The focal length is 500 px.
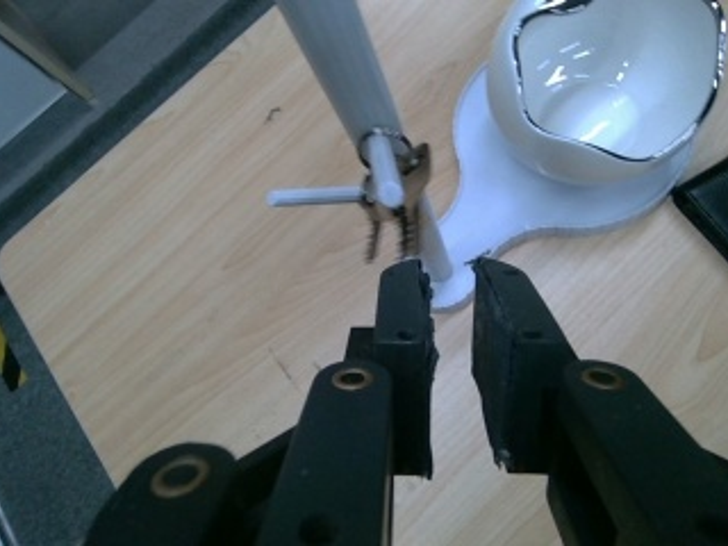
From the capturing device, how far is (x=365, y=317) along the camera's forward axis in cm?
35.6

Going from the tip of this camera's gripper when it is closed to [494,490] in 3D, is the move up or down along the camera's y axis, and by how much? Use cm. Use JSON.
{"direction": "down", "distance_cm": 12.7}

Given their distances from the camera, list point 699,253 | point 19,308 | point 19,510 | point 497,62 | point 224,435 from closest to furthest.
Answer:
1. point 497,62
2. point 699,253
3. point 224,435
4. point 19,308
5. point 19,510

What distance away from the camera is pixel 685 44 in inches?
11.34

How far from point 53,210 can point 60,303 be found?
0.094 m

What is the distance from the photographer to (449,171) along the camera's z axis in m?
0.374

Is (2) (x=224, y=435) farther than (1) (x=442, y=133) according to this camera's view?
No

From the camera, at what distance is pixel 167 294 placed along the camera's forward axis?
1.338 ft

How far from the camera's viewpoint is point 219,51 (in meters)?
1.307

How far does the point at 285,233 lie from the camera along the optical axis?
39.6cm

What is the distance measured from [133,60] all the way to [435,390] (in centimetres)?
139.9

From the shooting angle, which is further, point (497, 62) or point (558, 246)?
point (558, 246)

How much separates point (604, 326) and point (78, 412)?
39.4 centimetres

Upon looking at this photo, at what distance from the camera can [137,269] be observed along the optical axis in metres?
0.423

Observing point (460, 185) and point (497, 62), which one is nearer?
point (497, 62)

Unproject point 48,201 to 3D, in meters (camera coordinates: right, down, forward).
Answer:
(-0.794, -0.182, 1.302)

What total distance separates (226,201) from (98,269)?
0.124 metres

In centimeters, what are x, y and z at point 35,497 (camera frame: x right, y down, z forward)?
(-68.8, 47.1, 108.2)

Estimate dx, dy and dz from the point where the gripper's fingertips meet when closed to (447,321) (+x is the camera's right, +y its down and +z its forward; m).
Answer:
(0.040, 0.026, 0.227)

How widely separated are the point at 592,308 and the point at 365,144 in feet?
0.724

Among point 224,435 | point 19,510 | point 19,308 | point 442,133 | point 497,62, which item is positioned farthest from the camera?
point 19,510

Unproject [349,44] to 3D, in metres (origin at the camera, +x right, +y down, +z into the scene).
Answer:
(-0.004, -0.067, 0.144)

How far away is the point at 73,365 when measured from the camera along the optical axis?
41.1 cm

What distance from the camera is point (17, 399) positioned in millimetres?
1169

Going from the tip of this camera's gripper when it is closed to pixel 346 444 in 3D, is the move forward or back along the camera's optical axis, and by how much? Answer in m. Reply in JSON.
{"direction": "back", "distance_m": 0.053}

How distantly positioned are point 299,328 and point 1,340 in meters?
1.187

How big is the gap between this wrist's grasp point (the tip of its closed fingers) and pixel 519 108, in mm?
198
